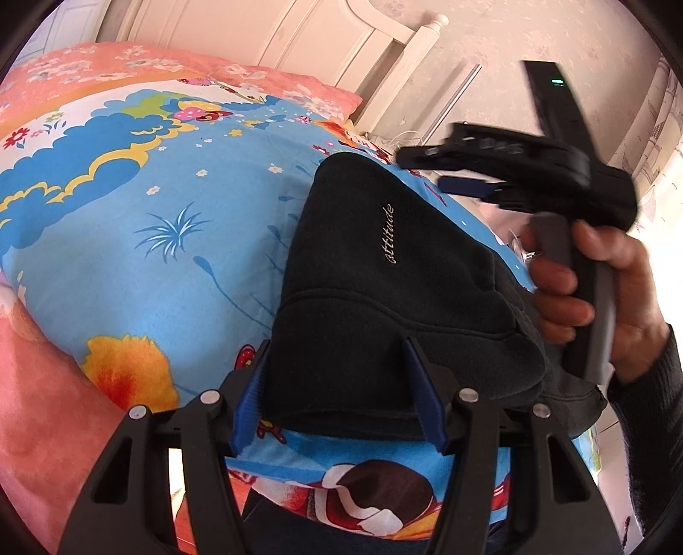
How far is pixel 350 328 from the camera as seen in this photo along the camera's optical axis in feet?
0.374

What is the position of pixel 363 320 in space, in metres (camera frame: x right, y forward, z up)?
(0.010, 0.119, -0.018)

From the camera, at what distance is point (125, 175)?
0.495 feet

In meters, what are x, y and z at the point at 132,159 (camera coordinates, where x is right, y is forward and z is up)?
(-0.191, 0.166, 0.112)

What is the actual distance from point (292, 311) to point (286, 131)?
35.2cm

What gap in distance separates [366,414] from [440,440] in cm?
3.8

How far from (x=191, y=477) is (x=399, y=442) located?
105 mm

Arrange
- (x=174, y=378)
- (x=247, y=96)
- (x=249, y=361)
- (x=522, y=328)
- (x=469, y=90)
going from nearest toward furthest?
(x=174, y=378) → (x=249, y=361) → (x=522, y=328) → (x=247, y=96) → (x=469, y=90)

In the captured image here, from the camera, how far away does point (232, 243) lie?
163 millimetres

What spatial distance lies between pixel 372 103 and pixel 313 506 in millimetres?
995

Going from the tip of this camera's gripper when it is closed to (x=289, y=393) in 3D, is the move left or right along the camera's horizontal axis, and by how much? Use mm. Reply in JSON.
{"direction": "left", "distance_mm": 19}

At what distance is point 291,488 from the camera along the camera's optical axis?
0.102 m

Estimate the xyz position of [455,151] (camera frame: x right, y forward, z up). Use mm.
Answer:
(64, 123, 71)

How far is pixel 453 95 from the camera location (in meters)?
0.672

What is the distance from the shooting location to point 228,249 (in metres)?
0.158

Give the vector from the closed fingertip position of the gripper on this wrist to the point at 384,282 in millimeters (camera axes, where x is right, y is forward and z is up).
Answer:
(26, 19, 34)

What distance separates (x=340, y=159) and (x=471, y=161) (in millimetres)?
118

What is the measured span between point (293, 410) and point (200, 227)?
0.438 ft

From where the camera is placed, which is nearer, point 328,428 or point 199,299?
point 328,428

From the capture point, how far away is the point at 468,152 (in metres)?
0.117

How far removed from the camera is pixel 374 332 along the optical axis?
11.9cm

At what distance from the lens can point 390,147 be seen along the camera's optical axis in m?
0.803

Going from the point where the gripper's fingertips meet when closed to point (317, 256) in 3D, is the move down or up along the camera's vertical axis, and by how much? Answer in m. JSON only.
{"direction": "up", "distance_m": 0.047}

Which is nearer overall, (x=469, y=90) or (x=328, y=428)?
(x=328, y=428)

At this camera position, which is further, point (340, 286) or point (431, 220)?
point (431, 220)

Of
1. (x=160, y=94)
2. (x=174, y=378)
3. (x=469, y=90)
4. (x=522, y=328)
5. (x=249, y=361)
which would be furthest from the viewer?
(x=469, y=90)

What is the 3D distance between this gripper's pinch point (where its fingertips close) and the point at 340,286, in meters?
0.032
